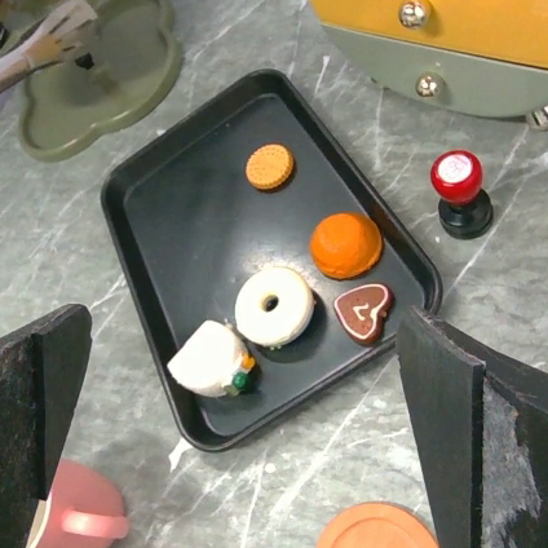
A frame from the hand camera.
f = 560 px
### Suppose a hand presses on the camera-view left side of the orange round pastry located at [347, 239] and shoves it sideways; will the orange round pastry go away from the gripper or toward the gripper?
away from the gripper

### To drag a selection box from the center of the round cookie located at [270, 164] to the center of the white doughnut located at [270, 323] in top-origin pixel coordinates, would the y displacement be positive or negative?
positive

